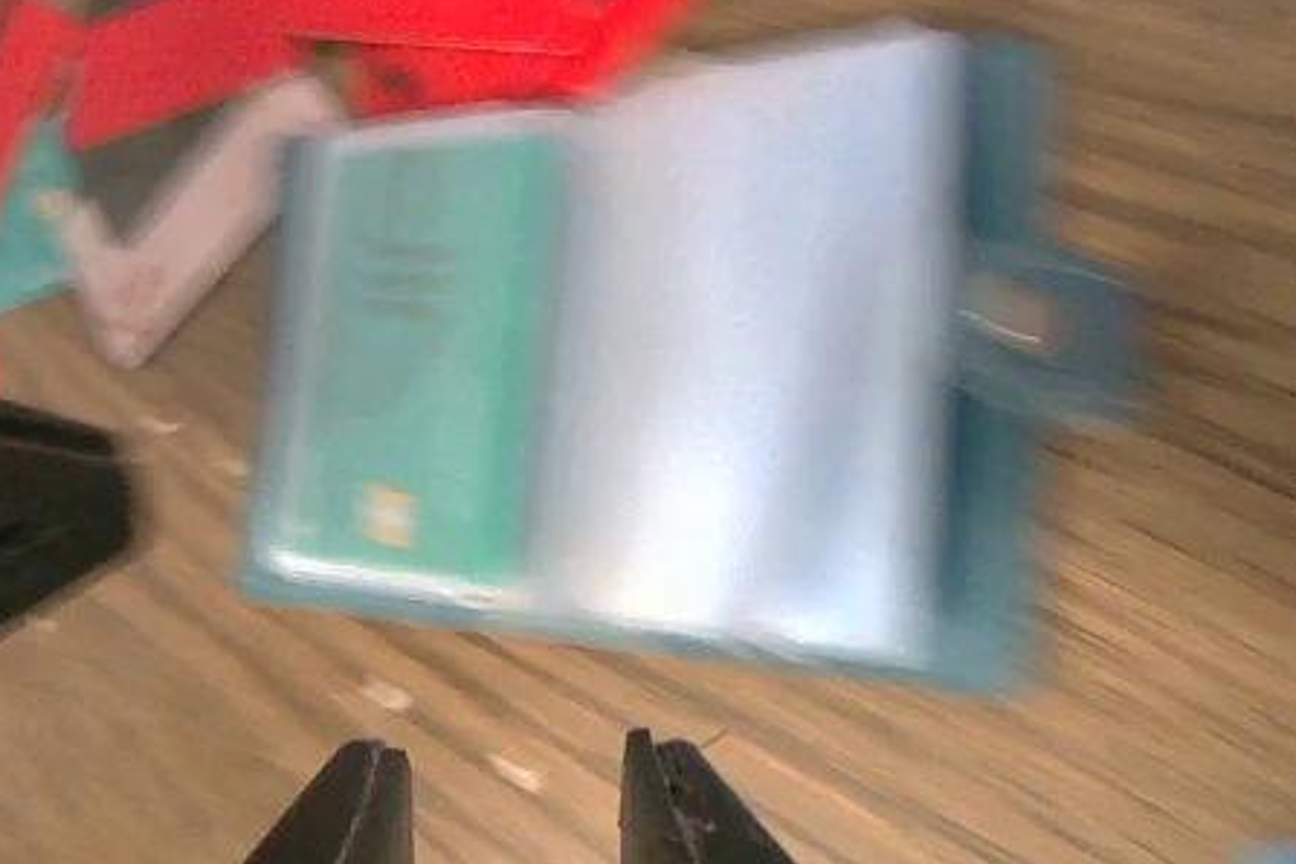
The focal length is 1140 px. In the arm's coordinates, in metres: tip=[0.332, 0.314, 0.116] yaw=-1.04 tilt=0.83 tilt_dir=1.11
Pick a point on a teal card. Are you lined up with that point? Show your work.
Teal card: pixel (433, 262)
Where the gripper would land if lowered straight down: (843, 739)
Offset right in the image ≈ -0.068 m
Offset up in the image ≈ 0.087 m
Image right, in the arm's axes = (cos(yaw), sin(yaw)) = (cos(-1.04), sin(-1.04)) = (0.506, -0.862)
Image up, in the arm's axes = (-sin(yaw), cos(yaw)) = (0.862, 0.506)
Move = offset right · image right + offset up · image up = -0.068 · (0.506, -0.862) + 0.087 · (0.862, 0.506) = (0.041, 0.103) m
New position = tip + move = (0.332, 0.314) + (0.041, 0.103) = (0.373, 0.417) m
Distance to move = √(0.041² + 0.103²) = 0.111 m
Lined up (within 0.02 m)? 0.111 ≥ 0.02, so no
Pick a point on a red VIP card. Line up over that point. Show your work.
Red VIP card: pixel (184, 36)
Where the gripper would land if lowered straight down: (843, 739)
Offset right in the image ≈ -0.157 m
Offset up in the image ≈ 0.171 m
Image right, in the arm's axes = (cos(yaw), sin(yaw)) = (cos(-1.04), sin(-1.04)) = (0.506, -0.862)
Image up, in the arm's axes = (-sin(yaw), cos(yaw)) = (0.862, 0.506)
Move = offset right · image right + offset up · image up = -0.157 · (0.506, -0.862) + 0.171 · (0.862, 0.506) = (0.068, 0.222) m
New position = tip + move = (0.332, 0.314) + (0.068, 0.222) = (0.400, 0.536) m
Distance to move = √(0.068² + 0.222²) = 0.232 m
Already lined up (within 0.02 m)? 0.232 ≥ 0.02, so no
